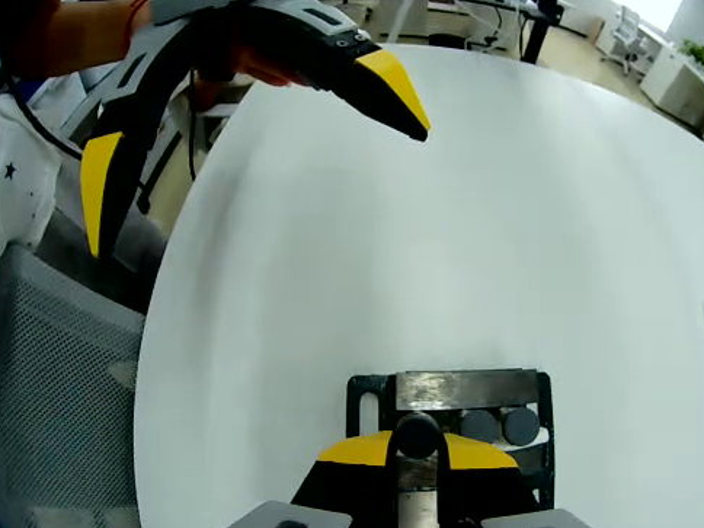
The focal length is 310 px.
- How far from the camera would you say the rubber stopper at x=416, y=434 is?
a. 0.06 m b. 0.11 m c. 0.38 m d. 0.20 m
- b
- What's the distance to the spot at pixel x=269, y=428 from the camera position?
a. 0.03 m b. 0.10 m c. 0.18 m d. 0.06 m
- c
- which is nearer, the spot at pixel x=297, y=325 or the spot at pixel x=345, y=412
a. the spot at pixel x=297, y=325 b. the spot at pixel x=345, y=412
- b
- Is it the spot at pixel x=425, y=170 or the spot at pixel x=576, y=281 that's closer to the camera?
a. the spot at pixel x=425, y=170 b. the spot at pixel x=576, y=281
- b
